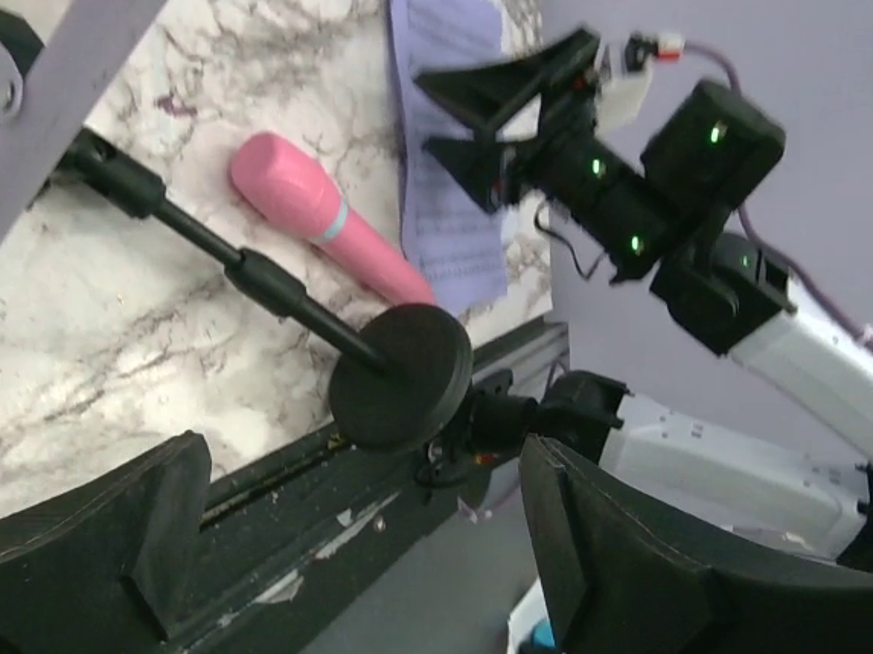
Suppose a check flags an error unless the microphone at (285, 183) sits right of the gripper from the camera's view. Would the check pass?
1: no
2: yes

1

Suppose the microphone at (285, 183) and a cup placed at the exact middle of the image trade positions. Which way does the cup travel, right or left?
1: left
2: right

1

